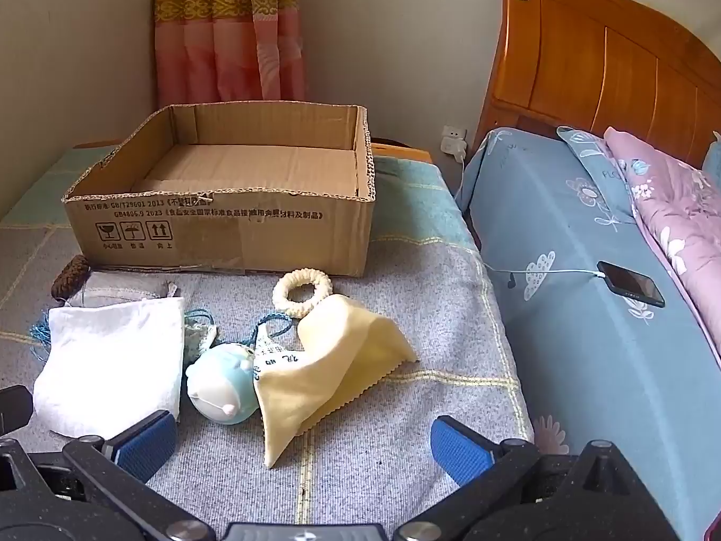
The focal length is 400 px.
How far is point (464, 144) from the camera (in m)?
1.208
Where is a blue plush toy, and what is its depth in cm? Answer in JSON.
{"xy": [223, 383], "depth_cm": 21.3}
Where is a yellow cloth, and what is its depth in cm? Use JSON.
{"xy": [329, 380], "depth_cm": 22.8}
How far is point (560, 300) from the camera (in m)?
0.642
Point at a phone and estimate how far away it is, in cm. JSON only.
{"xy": [629, 283], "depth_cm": 52.9}
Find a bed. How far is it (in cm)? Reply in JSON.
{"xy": [584, 332], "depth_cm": 55.9}
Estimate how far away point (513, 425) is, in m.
0.244
